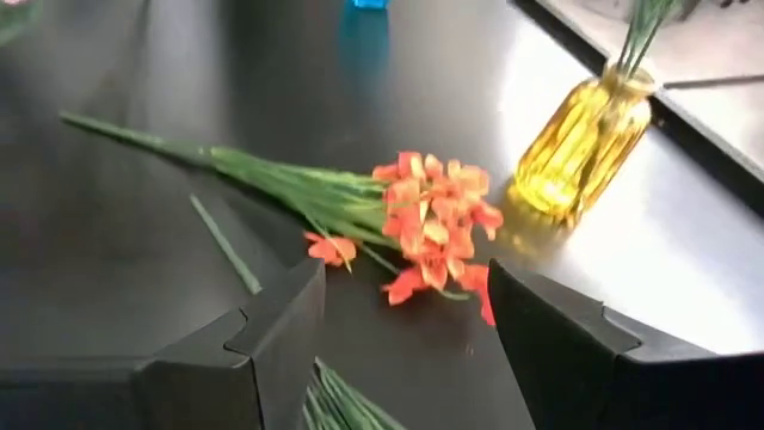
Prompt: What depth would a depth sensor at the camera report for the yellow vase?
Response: approx. 25.8 centimeters

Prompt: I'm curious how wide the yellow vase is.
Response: approx. 5.4 centimeters

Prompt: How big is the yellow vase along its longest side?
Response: approx. 11.0 centimeters

